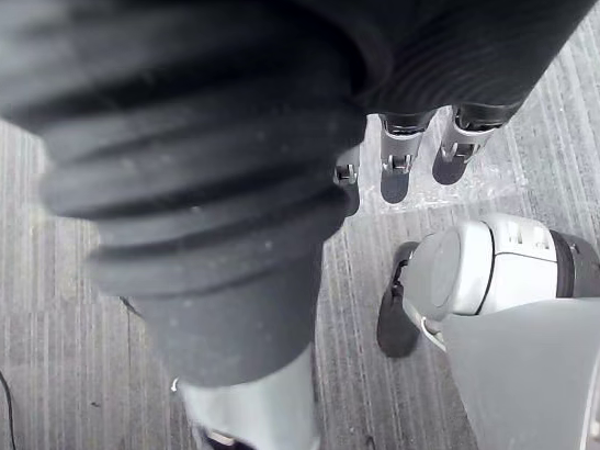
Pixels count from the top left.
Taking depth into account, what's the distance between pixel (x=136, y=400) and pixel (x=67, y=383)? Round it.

My estimate is 16 cm.

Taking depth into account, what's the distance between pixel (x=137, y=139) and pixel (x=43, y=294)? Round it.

My estimate is 84 cm.

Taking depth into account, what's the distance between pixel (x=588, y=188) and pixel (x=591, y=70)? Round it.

My estimate is 20 cm.

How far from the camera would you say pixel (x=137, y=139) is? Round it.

I'd estimate 5 cm.

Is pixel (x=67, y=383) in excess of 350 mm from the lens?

Yes.

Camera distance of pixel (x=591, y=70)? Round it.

Maybe 56 cm.

